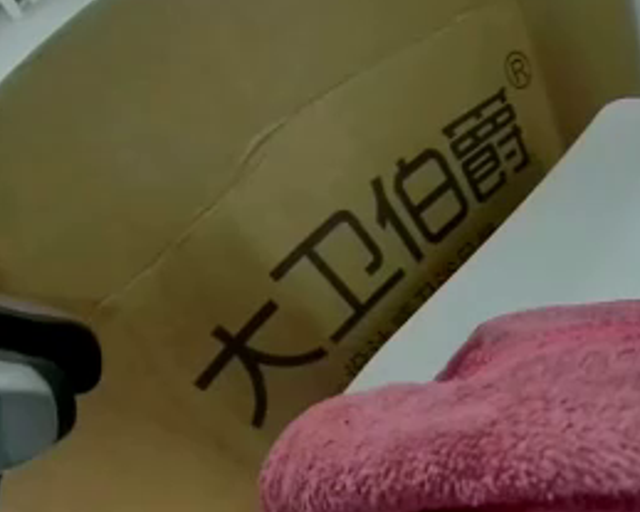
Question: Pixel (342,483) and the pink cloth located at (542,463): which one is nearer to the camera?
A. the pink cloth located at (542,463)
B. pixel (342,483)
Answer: A. the pink cloth located at (542,463)

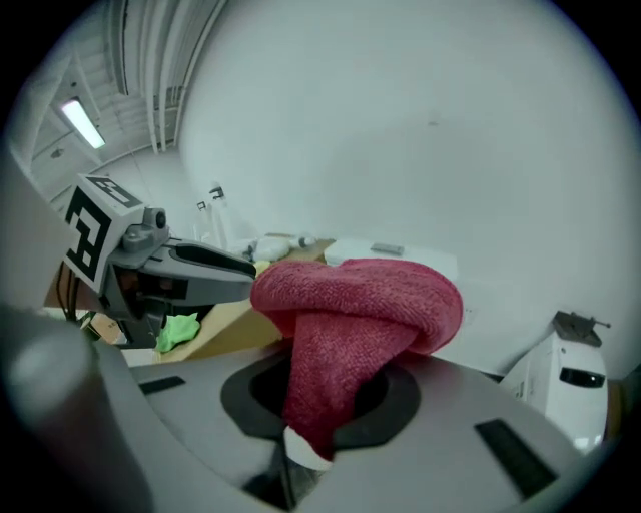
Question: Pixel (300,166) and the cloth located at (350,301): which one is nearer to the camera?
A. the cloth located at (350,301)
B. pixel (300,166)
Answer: A. the cloth located at (350,301)

